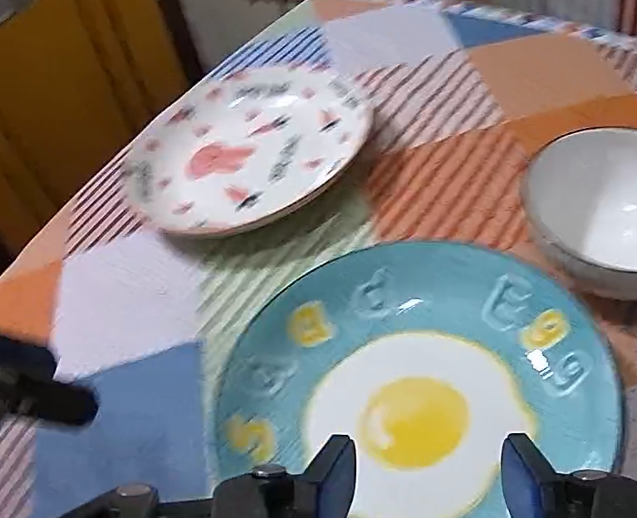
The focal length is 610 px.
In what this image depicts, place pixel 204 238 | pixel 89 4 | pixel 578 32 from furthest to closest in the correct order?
pixel 89 4 > pixel 578 32 > pixel 204 238

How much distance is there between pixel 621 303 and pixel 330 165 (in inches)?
9.06

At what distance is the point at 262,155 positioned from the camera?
0.489m

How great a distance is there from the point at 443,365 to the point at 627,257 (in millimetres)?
140

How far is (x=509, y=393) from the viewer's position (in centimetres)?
29.1

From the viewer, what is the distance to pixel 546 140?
17.38 inches

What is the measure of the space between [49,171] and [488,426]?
62.4cm

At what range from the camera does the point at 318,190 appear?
40.7 centimetres

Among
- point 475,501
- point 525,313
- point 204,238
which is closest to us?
point 475,501

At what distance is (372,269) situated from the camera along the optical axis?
0.348 metres

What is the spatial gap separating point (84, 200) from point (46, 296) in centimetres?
10.6

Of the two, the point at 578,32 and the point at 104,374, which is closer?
the point at 104,374

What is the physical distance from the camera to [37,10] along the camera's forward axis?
0.635 meters

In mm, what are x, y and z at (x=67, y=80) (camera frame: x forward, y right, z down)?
(689, -309, -217)

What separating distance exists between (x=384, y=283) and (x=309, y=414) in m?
0.085

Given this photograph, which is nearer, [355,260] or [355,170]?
[355,260]

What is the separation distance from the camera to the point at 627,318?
12.80 inches

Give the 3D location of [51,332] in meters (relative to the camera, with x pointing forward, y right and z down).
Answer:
(0.428, -0.201, 0.050)

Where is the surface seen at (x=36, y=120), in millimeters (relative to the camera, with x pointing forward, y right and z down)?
(675, -342, -168)

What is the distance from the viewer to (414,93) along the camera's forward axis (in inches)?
20.24

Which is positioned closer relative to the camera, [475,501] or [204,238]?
[475,501]

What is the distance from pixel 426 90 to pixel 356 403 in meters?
0.308

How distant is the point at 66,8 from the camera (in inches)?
25.82
